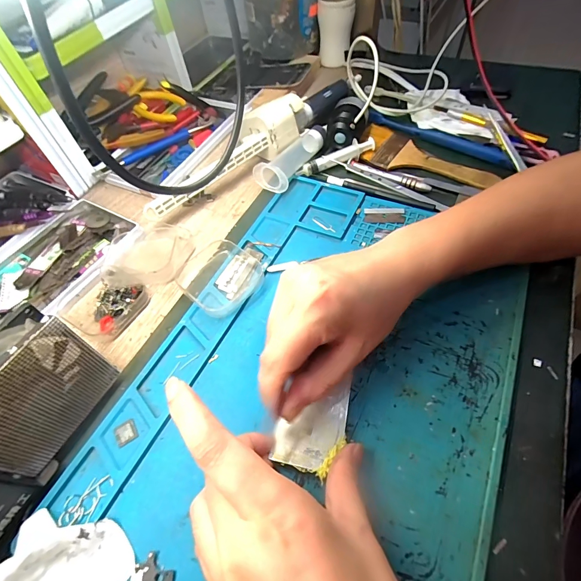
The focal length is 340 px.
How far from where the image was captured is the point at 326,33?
0.507 metres

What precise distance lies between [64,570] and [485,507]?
245mm

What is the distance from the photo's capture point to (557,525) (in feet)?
0.631

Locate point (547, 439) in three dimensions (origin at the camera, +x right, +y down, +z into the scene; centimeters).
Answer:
(16.4, 9.5, 21.6)

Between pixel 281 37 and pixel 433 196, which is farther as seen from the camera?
pixel 281 37

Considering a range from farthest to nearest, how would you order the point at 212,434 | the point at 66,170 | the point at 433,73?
the point at 433,73 → the point at 66,170 → the point at 212,434

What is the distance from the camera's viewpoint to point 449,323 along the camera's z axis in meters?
0.267

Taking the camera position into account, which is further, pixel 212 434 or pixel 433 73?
pixel 433 73

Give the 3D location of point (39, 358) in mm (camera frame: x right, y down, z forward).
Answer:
(-146, 39, 197)

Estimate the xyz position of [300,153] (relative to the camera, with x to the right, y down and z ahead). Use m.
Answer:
(0.012, -0.161, 0.398)

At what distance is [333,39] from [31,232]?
0.486 metres

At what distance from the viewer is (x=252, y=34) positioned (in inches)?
20.72

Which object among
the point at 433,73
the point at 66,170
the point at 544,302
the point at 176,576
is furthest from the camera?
the point at 433,73

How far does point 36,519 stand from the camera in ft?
0.676

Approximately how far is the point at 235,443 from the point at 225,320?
5.29 inches

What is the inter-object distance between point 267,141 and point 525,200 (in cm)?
26.4

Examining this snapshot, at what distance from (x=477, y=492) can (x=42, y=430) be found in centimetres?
27.1

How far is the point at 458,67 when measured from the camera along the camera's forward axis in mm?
479

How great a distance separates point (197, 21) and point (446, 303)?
651mm

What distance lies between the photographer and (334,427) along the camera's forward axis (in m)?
0.225

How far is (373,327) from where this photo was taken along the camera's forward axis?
205 millimetres

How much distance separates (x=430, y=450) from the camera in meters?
0.218

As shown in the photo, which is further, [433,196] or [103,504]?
[433,196]
